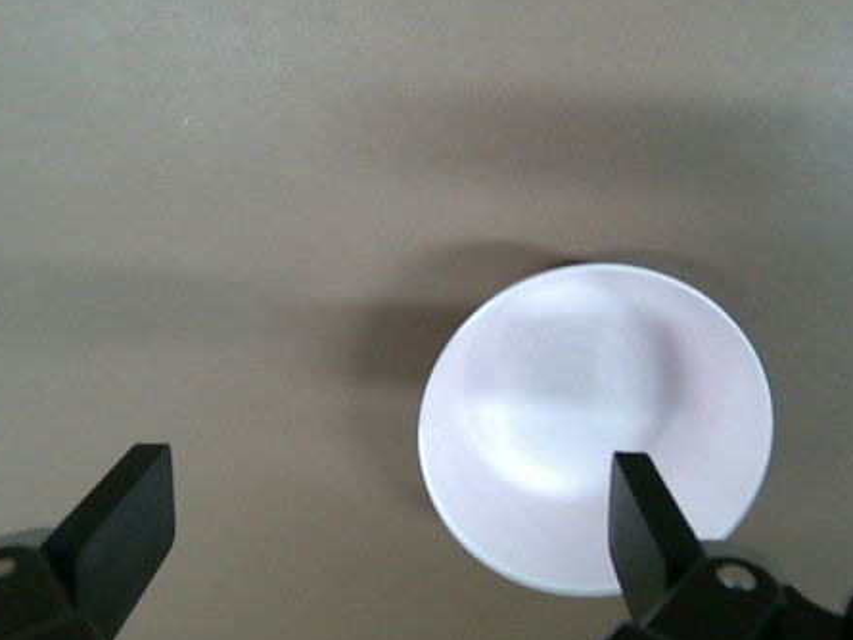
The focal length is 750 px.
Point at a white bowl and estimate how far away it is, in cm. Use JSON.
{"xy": [593, 359], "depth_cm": 28.2}
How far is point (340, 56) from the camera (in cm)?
26.7
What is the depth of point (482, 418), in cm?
28.3
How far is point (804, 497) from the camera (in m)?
0.29
